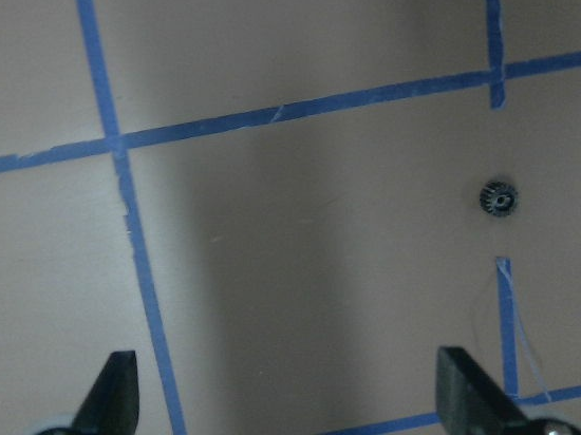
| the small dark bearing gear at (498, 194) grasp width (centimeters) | 2.5 |
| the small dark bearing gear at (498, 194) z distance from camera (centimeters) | 30.0 |
